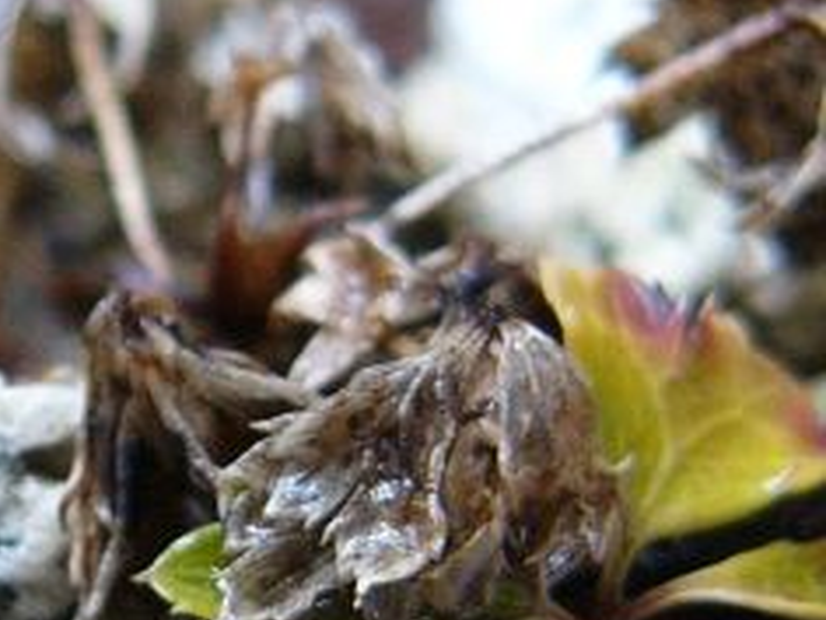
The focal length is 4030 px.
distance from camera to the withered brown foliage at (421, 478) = 11.3cm.
